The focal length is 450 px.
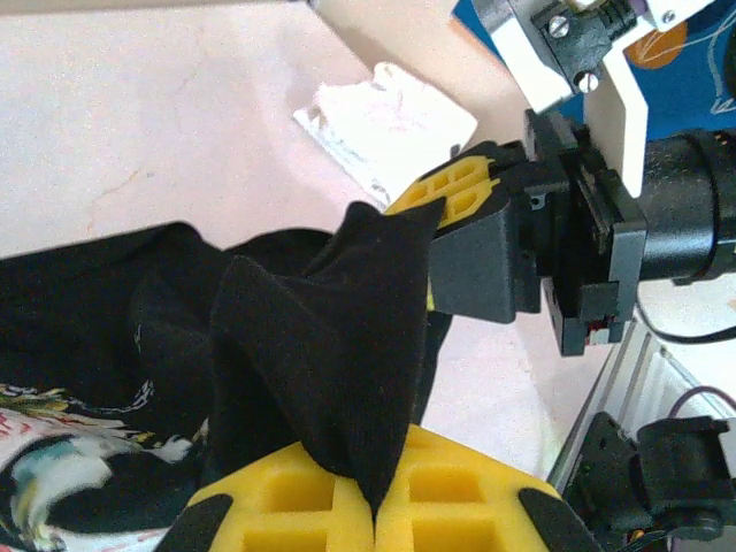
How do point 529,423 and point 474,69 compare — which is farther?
point 474,69

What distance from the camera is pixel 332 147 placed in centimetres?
54.7

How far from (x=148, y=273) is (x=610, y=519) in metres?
0.471

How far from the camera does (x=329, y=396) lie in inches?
3.08

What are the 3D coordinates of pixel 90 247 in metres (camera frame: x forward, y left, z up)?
(0.358, 0.223, 0.022)

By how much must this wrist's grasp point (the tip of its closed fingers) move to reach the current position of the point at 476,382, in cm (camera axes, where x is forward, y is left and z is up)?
(38.1, -11.2, -7.8)

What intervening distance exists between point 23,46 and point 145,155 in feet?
0.524

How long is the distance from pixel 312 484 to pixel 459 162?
0.163 metres

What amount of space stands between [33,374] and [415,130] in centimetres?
47.1

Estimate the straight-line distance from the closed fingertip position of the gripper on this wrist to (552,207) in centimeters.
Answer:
11.1

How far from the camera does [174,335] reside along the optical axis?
0.321 m

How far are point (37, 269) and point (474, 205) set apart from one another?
0.329 metres

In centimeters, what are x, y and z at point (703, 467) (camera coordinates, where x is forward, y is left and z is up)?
(35.6, -26.6, -15.3)

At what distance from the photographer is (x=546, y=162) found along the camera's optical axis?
17.0cm

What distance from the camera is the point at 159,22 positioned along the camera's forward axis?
1.769 feet

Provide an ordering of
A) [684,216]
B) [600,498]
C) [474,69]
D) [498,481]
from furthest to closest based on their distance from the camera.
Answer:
[474,69] > [600,498] > [684,216] > [498,481]

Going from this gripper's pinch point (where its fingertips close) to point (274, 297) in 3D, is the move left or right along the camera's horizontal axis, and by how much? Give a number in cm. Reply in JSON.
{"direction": "left", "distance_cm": 2.2}

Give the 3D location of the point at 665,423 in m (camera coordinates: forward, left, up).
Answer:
(0.393, -0.261, -0.131)

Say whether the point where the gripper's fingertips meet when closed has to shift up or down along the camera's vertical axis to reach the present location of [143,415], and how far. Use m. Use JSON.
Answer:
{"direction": "down", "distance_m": 0.057}

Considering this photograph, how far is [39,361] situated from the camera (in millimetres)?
292

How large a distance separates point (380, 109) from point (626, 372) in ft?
1.551

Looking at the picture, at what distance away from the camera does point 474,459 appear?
0.073 metres

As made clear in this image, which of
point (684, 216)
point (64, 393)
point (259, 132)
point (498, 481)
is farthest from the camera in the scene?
point (259, 132)

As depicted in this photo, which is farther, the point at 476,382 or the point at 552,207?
the point at 476,382

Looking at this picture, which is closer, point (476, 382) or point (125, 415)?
point (125, 415)

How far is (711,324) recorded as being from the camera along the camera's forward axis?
617 millimetres

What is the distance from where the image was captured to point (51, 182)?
0.378 m
